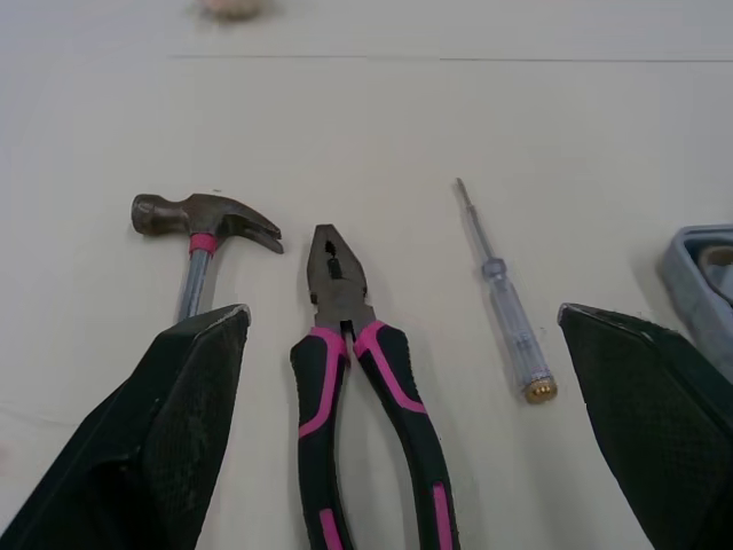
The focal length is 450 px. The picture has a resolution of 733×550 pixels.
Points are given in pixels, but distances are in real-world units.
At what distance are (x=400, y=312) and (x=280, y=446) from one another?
7.8 centimetres

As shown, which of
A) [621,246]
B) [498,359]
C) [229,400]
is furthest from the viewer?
[621,246]

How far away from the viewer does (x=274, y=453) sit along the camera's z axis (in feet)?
0.569

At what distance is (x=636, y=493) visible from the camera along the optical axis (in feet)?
0.248

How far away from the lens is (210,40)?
336 millimetres

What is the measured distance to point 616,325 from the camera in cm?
8.2

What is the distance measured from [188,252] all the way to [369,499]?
0.141 metres

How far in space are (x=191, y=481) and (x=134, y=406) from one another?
1.6 cm

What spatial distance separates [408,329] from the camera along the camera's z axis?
20.5 centimetres

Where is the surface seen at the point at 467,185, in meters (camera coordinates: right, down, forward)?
(0.057, -0.053, 0.260)

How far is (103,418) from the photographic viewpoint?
0.061 m

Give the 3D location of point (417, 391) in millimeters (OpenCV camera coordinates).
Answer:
(19, 45, 178)

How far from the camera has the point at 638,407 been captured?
0.075 m

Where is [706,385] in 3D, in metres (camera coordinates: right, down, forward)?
(0.048, 0.016, 0.064)

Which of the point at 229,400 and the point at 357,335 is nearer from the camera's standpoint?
the point at 229,400

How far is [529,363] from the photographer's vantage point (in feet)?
0.633

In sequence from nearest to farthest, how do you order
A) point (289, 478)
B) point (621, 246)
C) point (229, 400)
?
point (229, 400)
point (289, 478)
point (621, 246)

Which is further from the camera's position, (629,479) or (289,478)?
(289,478)

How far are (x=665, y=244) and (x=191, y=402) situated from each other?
0.838 feet

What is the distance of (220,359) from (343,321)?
111 mm

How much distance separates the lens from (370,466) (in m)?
0.172

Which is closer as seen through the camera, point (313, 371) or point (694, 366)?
point (694, 366)

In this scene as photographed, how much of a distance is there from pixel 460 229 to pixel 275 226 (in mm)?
97
